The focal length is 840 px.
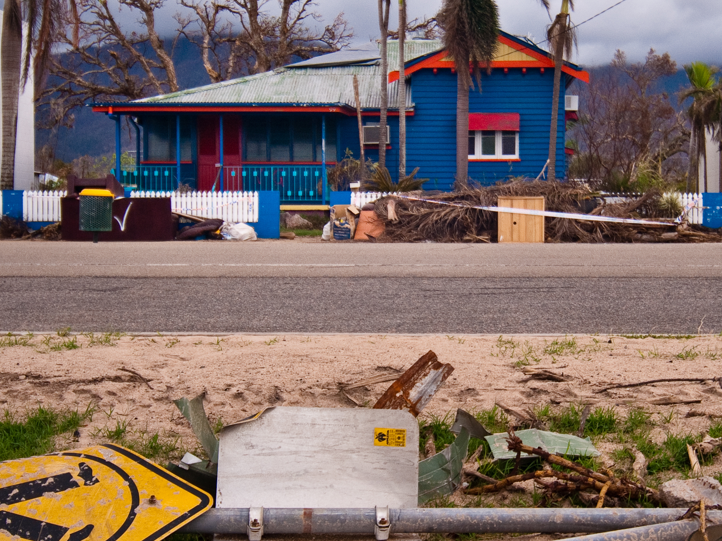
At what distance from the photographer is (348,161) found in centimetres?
2409

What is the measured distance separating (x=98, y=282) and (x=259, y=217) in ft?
35.1

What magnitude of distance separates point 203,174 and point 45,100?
723 inches

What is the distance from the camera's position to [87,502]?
239 centimetres

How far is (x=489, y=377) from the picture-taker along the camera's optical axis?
12.8ft

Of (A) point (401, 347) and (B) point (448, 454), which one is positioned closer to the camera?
(B) point (448, 454)

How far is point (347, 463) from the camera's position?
2636 millimetres

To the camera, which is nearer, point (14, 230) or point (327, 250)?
point (327, 250)

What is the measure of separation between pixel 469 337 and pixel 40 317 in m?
3.16

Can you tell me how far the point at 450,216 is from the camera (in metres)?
17.7

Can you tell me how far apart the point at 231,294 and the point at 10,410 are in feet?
12.7

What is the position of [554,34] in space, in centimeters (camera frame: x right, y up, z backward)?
(584, 712, -2526)

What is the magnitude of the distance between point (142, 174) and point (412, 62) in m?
9.09

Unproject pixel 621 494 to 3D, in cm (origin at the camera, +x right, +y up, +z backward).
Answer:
(83, -72, -269)

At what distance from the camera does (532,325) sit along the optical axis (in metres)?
5.62

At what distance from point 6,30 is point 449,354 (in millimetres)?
22108

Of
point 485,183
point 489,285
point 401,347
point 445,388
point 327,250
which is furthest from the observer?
point 485,183

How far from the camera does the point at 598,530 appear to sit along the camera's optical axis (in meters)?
2.28

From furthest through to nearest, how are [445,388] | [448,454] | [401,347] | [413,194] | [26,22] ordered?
[26,22], [413,194], [401,347], [445,388], [448,454]

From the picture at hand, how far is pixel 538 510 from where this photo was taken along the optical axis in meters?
2.29

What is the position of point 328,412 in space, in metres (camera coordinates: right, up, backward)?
(-0.10, -0.45, -2.70)

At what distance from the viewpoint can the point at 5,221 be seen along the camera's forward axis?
19538 millimetres

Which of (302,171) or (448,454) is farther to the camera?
(302,171)
